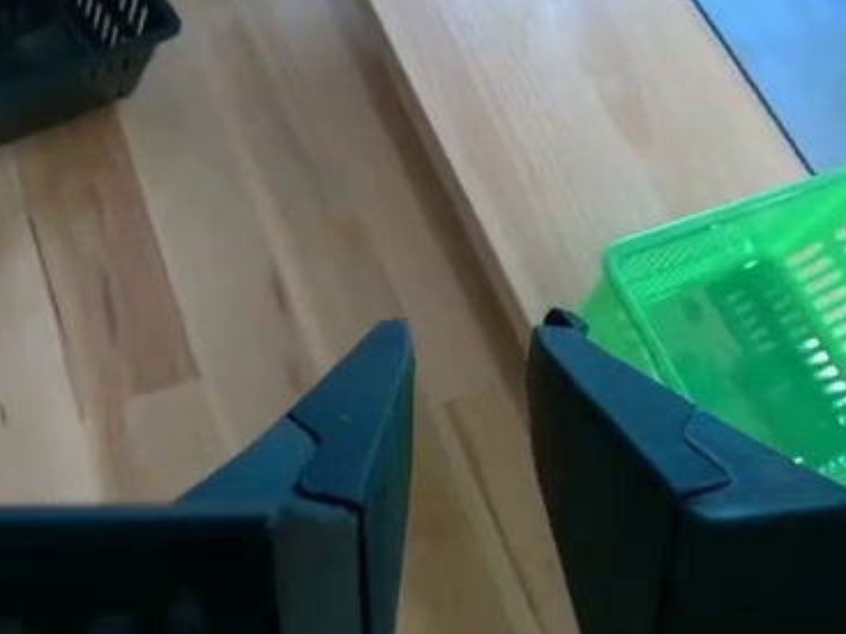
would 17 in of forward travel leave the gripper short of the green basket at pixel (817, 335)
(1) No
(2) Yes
(1)
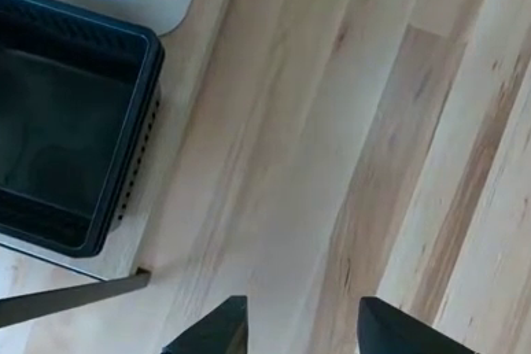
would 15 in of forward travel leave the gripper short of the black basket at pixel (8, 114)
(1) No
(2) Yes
(1)
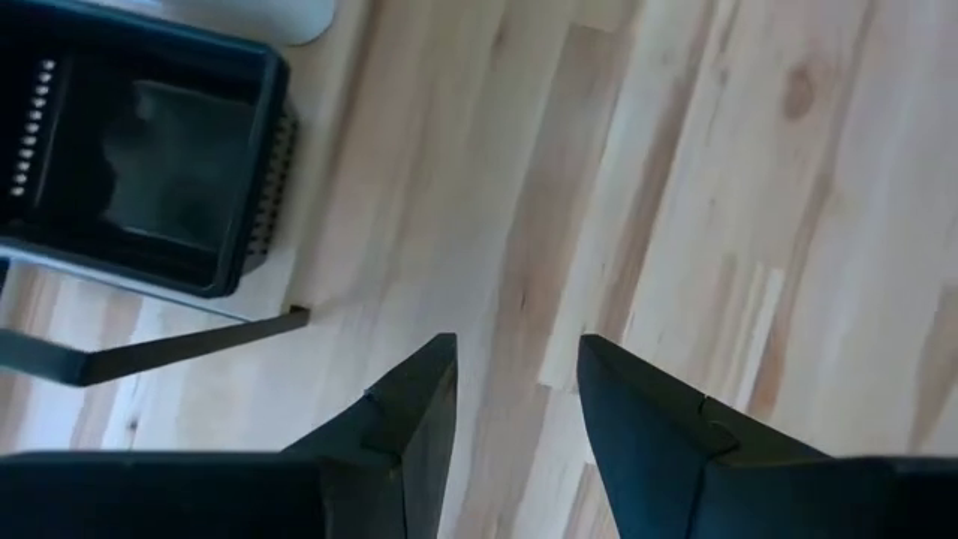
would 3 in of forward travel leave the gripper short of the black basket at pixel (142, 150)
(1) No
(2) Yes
(2)
